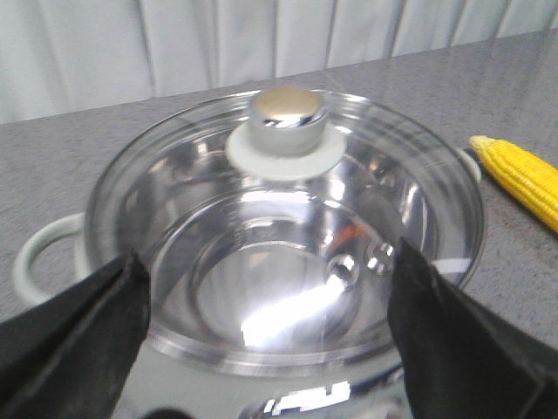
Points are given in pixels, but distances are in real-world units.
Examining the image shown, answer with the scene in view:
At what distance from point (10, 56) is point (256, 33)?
31.9 cm

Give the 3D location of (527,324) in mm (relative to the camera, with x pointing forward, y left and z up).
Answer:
(351, -202, -109)

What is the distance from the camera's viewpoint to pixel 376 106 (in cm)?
32.9

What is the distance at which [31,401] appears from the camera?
0.216 ft

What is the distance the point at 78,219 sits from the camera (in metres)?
0.267

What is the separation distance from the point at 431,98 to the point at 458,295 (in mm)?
615

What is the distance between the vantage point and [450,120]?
59.9 cm

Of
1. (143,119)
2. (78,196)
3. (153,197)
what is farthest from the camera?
(143,119)

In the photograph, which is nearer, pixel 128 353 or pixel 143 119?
pixel 128 353

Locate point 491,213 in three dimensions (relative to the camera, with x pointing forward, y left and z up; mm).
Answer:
(455, -224, -25)

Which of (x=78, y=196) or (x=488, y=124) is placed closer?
(x=78, y=196)

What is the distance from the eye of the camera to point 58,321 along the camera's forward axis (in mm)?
76

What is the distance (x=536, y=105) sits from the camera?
0.638m

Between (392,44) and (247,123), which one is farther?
(392,44)

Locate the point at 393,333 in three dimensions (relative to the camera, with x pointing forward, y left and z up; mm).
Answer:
(111, -29, -37)

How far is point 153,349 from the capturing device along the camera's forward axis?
0.640 ft

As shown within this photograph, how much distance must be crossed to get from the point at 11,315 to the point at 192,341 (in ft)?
0.805

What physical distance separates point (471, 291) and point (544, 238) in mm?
116

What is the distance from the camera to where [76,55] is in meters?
0.544

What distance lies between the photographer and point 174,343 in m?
0.189

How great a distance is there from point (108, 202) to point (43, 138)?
351 mm

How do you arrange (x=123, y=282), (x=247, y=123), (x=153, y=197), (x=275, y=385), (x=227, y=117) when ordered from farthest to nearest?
1. (x=227, y=117)
2. (x=153, y=197)
3. (x=247, y=123)
4. (x=275, y=385)
5. (x=123, y=282)

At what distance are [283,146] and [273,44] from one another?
476 millimetres
